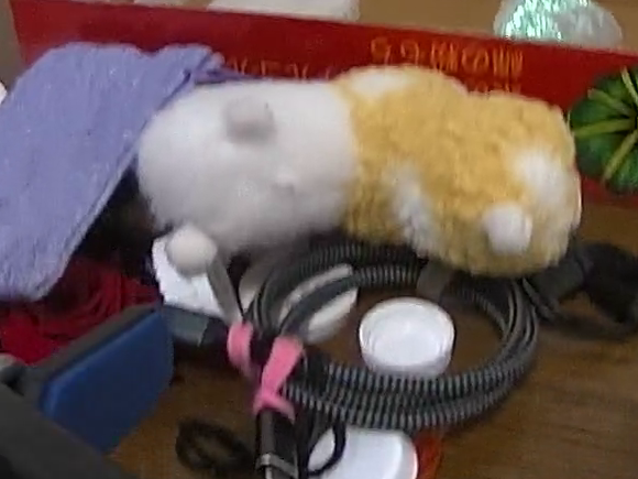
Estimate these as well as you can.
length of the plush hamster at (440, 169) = 0.132 m.
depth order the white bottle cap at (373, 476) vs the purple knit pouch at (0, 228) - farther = The purple knit pouch.
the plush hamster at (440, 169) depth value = 0.236 m.
